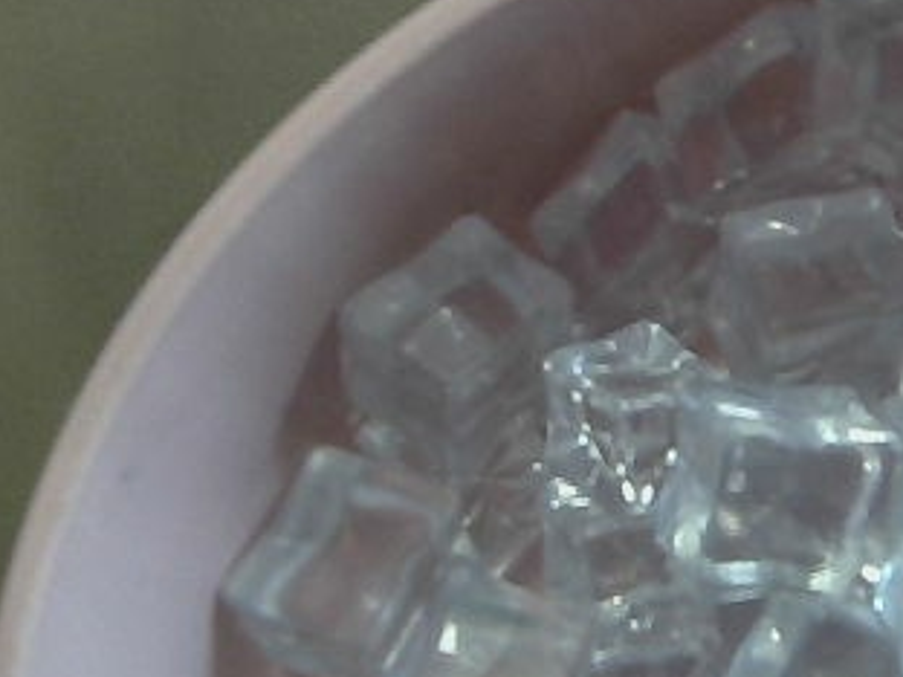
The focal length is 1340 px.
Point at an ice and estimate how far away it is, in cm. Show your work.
Position in the image: (331, 582)
Edge pixels: (280, 661), (402, 467)
Size in the image = √((402 - 280)² + (661 - 467)²) = 229 px
Real size ≈ 2.9 cm
Depth = focal length × real size / size in the image = 1340 × 2.9 / 229 = 17.0 cm
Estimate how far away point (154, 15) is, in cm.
21.6
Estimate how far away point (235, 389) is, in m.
0.151
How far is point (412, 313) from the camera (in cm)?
17.2
